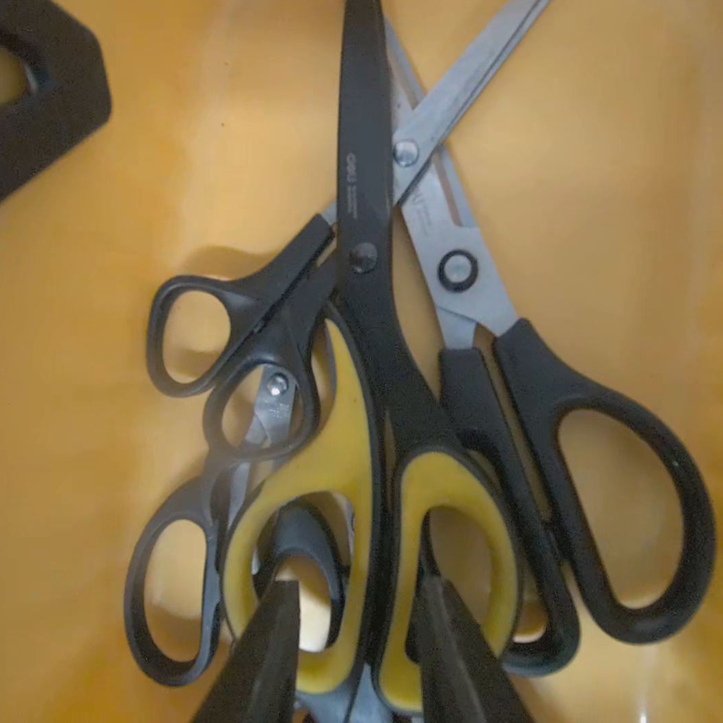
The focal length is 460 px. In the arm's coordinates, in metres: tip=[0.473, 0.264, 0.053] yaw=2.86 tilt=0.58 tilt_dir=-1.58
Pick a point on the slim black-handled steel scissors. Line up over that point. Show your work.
Slim black-handled steel scissors: pixel (280, 345)
Where the gripper would land: (364, 589)
Error right in the picture ≈ -0.024 m
Error up in the picture ≈ 0.050 m
Picture right, in the arm's axes = (cos(yaw), sin(yaw)) = (cos(2.86), sin(2.86)) = (-0.961, 0.278)
Picture up, in the arm's axes = (-sin(yaw), cos(yaw)) = (-0.278, -0.961)
Move = error right × picture right + error up × picture up = -0.024 × (-0.961, 0.278) + 0.050 × (-0.278, -0.961) = (0.009, -0.055) m
Target = tip + move = (0.473, 0.264) + (0.009, -0.055) = (0.482, 0.209) m
Distance to move = √(0.009² + (-0.055)²) = 0.056 m
Already lined up (within 0.02 m)? 0.056 ≥ 0.02, so no
